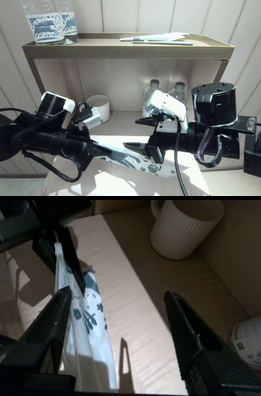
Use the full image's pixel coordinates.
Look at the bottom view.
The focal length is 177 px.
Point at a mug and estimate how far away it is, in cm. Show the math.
Position in the image: (182, 227)
Endpoints: (151, 230), (211, 230)
Size in pixels = 211 - 151 = 60 px
Physical size: about 10.0 cm
Depth = focal length * physical size / size in pixels = 177 * 10.0 / 60 = 29.5 cm
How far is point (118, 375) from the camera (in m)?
0.24
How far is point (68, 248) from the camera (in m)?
0.19
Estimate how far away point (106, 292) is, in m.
0.30
